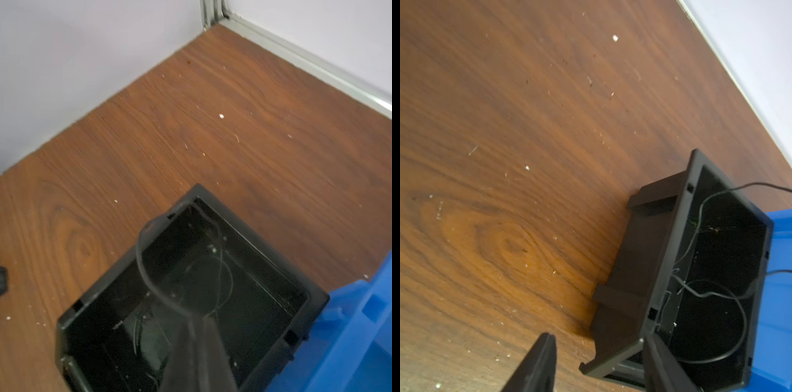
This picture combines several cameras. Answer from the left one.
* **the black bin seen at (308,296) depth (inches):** 6.0
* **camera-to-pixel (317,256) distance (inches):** 9.6
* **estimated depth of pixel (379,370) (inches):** 7.7
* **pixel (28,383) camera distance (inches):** 8.4
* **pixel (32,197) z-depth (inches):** 12.4
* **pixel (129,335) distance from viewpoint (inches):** 8.7
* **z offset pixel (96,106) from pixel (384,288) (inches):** 10.8
